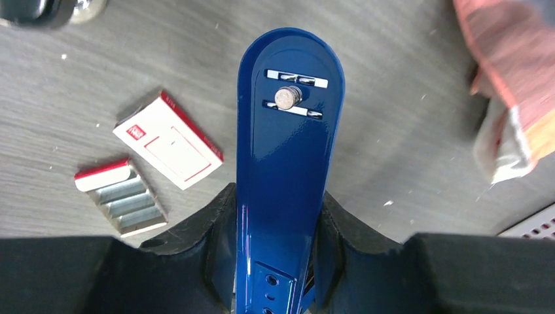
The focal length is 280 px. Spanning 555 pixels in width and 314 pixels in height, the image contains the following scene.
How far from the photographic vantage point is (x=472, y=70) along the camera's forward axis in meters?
0.239

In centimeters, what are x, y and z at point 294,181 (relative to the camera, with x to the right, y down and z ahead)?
(0.7, 0.9, 11.7)

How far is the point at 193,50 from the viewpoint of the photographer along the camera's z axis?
6.88 inches

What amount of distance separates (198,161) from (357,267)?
0.563ft

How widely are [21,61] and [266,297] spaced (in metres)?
0.187

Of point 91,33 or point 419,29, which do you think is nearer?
point 91,33

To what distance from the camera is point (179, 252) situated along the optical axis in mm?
61

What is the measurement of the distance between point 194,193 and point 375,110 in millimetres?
170

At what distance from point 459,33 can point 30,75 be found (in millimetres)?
290

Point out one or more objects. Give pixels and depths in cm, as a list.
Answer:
- small tray (98, 175): 19.7 cm
- white-and-red packet (171, 141): 19.5 cm

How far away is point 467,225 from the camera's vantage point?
0.404 meters

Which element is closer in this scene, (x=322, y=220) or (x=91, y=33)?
(x=322, y=220)

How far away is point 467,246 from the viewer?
3.3 centimetres

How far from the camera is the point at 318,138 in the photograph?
106mm

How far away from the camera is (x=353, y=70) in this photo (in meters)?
0.211

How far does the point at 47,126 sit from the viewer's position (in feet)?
0.590

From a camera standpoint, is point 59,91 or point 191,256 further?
point 59,91

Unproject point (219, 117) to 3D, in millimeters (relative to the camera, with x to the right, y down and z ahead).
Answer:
(-42, -30, 206)
